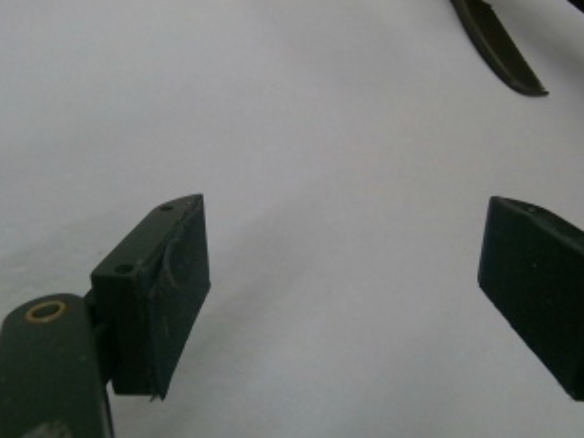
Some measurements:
Distance between the spot at pixel (297, 315) and the spatula blade at (493, 35) please Roughly 30.4 centimeters.
Along the viewing direction, how far away is the spatula blade at (493, 35)? Estimated at 33.1 centimeters.
Find the difference in distance from the camera, the spot at pixel (516, 153) versus the spot at pixel (77, 278). 13.5 centimeters more distance.
